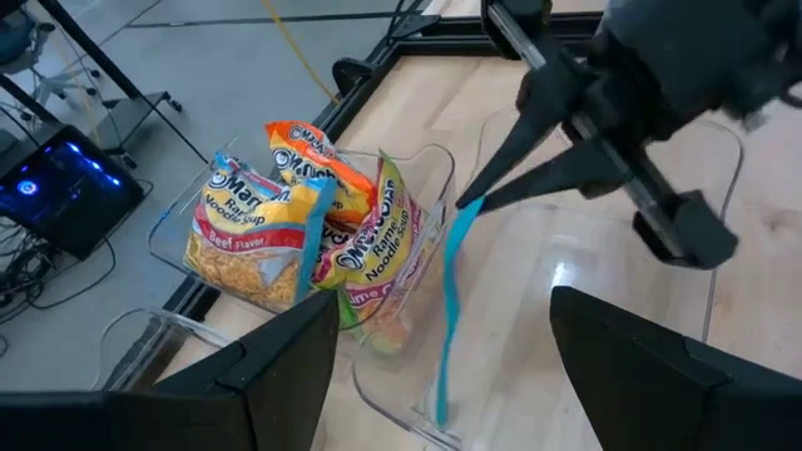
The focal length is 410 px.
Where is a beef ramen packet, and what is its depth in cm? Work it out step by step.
Pixel: (257, 218)
Opposite edges: (194, 217), (319, 249)
Apparent size = √((319 − 194)² + (249 − 217)²) = 129 px
Real size ≈ 11.1 cm
Distance = focal length × real size ÷ apparent size = 410 × 11.1 ÷ 129 = 35.3 cm
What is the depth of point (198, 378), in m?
0.06
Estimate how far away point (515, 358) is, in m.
0.32
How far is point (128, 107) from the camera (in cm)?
279.6
